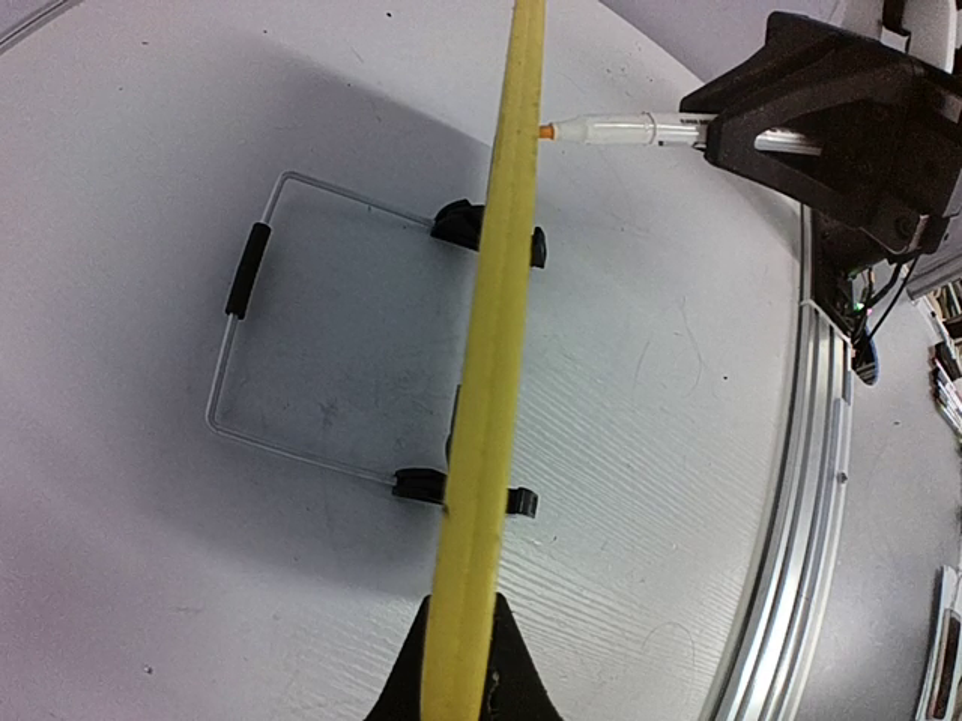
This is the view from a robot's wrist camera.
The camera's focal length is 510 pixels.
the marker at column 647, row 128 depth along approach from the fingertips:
7.5 cm
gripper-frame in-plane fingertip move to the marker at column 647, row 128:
4.8 cm to the right, then 8.8 cm up
